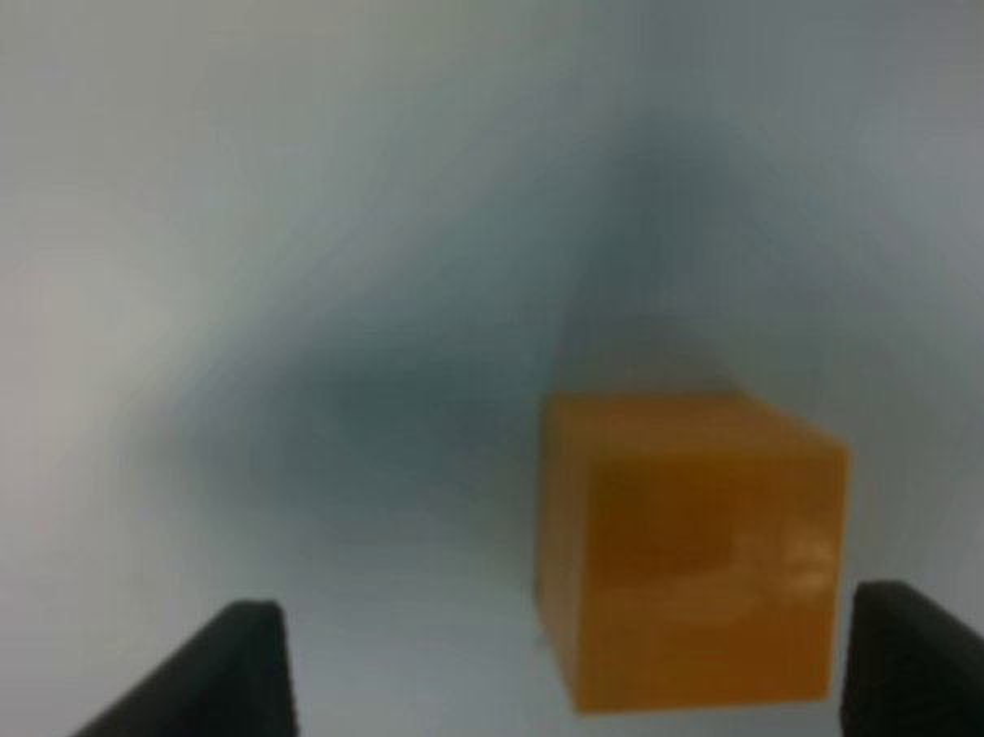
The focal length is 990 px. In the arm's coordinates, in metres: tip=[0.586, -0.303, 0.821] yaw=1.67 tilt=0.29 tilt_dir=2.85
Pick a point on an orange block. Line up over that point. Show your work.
Orange block: at (692, 511)
Spot straight below the gripper: (488, 513)
Error right in the picture ≈ 0.024 m
Error up in the picture ≈ 0.010 m
Picture right, in the arm's axes = (cos(yaw), sin(yaw)) = (cos(1.67), sin(1.67)) = (-0.099, 0.995)
Picture up, in the arm's axes = (-sin(yaw), cos(yaw)) = (-0.995, -0.099)
Move = error right × picture right + error up × picture up = 0.024 × (-0.099, 0.995) + 0.010 × (-0.995, -0.099) = (-0.012, 0.023) m
Goal = tip + move = (0.586, -0.303) + (-0.012, 0.023) = (0.574, -0.280) m
Length of the move = √((-0.012)² + 0.023²) = 0.026 m
Already lined up (within 0.02 m)? 0.026 ≥ 0.02, so no
